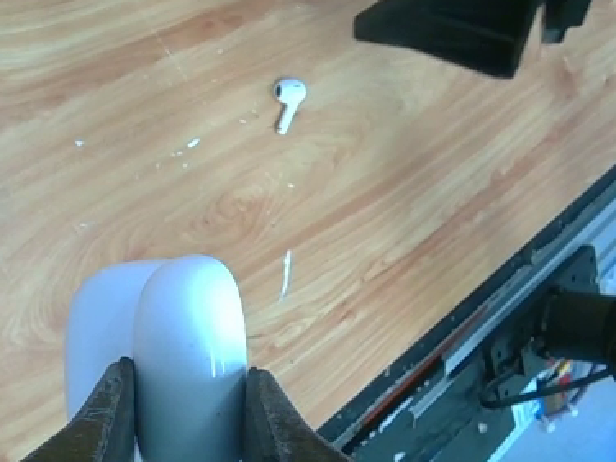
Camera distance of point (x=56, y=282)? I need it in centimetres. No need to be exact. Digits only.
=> 33
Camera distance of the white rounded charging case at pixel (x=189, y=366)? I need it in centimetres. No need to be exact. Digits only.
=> 13
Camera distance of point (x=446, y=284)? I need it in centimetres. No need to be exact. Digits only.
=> 58
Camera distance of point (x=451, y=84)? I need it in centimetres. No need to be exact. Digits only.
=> 57
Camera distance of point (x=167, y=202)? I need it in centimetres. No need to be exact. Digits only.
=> 38
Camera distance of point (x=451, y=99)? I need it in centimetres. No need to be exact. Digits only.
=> 57
